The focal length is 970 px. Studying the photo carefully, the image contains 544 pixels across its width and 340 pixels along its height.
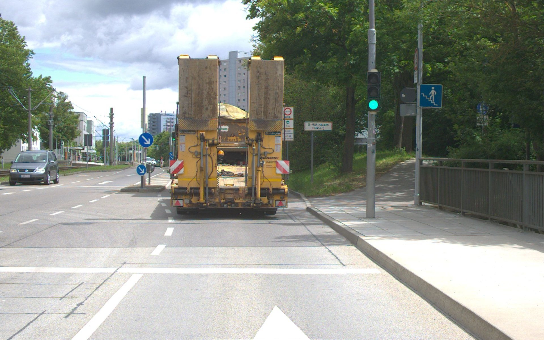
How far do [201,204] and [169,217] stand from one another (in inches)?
61.8

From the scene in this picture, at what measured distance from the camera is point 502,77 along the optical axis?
2054 cm

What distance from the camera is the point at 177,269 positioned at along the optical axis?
41.7ft

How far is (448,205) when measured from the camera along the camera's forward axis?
22.3 metres

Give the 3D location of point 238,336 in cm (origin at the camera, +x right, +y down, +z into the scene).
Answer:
(-26, 142, 818)

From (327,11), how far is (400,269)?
70.8 feet

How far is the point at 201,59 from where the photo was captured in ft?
66.1

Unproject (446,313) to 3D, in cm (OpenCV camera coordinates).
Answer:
(171, 141, 939)

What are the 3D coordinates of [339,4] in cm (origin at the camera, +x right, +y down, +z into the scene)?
(238, -553, 3343)

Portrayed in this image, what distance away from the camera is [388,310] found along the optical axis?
954 cm

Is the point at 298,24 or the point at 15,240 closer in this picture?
the point at 15,240

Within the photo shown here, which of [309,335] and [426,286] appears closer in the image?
[309,335]

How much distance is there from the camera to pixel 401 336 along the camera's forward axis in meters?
8.17

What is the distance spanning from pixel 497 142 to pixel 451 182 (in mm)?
7443

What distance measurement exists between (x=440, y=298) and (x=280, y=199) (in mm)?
11058

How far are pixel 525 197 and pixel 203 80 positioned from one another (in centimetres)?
711

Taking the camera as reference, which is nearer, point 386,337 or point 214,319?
point 386,337

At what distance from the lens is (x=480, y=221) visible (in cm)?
1934

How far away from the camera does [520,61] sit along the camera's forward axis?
20.2 meters

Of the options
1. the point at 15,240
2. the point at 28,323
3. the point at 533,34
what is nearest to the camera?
the point at 28,323

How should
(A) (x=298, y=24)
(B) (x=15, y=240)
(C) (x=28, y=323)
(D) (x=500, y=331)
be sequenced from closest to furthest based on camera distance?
(D) (x=500, y=331)
(C) (x=28, y=323)
(B) (x=15, y=240)
(A) (x=298, y=24)

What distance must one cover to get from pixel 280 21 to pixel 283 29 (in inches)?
13.0

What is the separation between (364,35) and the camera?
32642 mm
